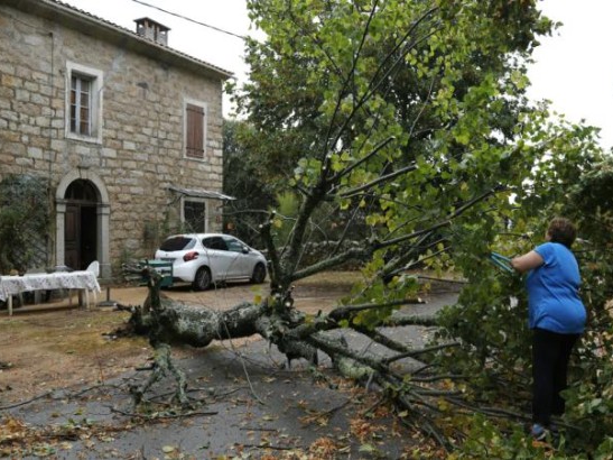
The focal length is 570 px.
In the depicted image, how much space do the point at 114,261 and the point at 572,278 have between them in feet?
41.1

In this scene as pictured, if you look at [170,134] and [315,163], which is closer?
[315,163]

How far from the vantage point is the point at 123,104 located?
48.1 feet

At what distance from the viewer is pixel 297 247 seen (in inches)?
210

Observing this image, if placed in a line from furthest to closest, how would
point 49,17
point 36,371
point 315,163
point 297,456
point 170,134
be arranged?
point 170,134
point 49,17
point 36,371
point 315,163
point 297,456

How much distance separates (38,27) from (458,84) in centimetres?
986

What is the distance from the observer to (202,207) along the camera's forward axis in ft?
55.5

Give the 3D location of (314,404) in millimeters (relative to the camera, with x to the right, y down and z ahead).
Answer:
(66, 1430, 4681)

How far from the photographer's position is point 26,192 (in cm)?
1233

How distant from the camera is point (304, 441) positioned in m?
3.90

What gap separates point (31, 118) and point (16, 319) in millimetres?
5416

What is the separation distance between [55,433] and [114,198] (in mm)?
11056

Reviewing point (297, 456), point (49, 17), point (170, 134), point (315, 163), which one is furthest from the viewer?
point (170, 134)

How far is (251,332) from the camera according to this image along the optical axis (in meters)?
5.85

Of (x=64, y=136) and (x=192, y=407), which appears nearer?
(x=192, y=407)

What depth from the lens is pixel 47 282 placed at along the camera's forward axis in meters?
9.82

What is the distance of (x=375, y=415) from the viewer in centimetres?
433

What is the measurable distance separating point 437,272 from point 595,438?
6.81 ft

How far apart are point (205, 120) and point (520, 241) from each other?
13745 mm

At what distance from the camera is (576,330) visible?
3.61 metres

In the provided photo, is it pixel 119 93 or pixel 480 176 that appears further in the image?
pixel 119 93

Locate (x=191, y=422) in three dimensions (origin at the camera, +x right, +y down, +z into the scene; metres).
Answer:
(-0.86, 1.43, 4.27)

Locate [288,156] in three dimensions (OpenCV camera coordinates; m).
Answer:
(-0.44, -1.84, 14.33)
